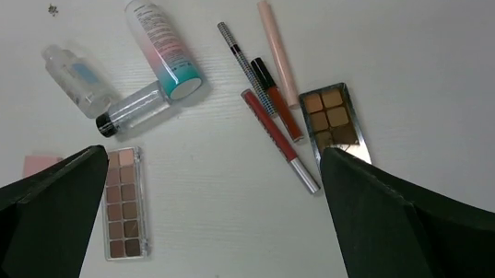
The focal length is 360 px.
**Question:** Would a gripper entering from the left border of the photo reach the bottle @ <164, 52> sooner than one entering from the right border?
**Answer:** yes

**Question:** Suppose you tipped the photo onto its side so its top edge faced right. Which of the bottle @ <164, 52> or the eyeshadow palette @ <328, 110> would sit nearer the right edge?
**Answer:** the bottle

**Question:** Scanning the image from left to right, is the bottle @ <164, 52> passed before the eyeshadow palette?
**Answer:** yes

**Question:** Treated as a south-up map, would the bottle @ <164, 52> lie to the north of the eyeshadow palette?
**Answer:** no

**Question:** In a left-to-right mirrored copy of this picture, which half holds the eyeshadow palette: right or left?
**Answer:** left

